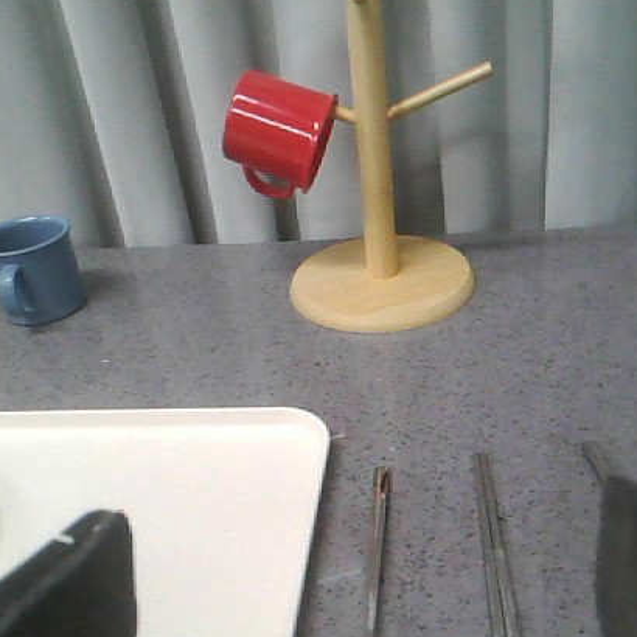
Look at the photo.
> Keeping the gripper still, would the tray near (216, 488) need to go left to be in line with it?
No
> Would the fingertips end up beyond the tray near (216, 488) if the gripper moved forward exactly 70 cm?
Yes
